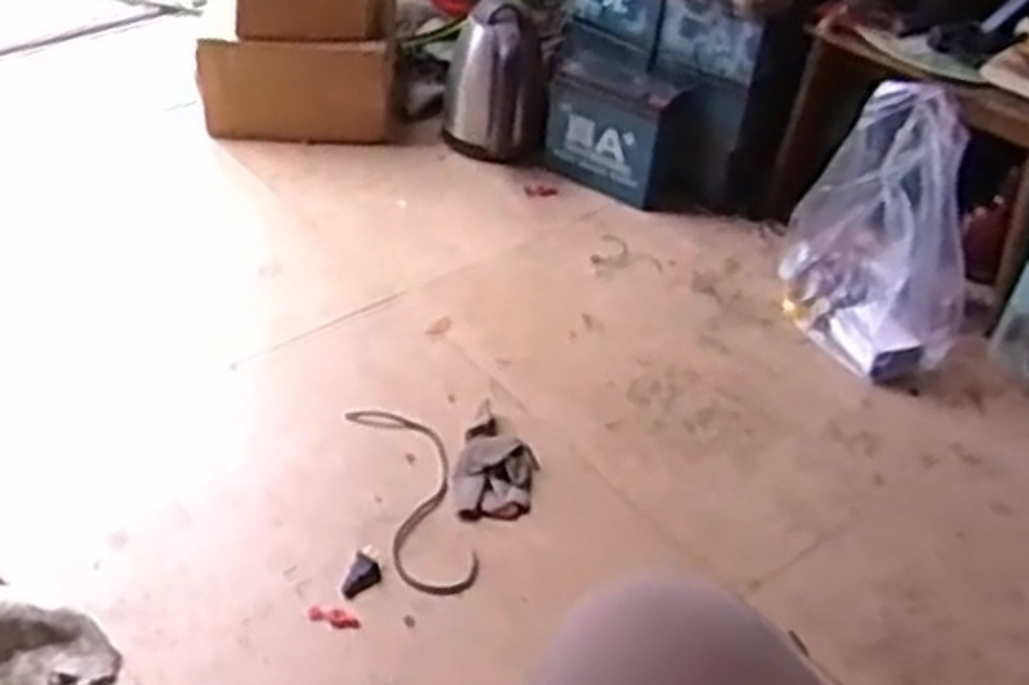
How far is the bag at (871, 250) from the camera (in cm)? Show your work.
Edge pixels: (881, 84), (881, 384)
True size ~ 36.9 cm
Size in the image = 384 - 84 = 300 px
Focal length ~ 1160 px
Depth = focal length * true size / size in the image = 1160 * 36.9 / 300 = 142.7 cm
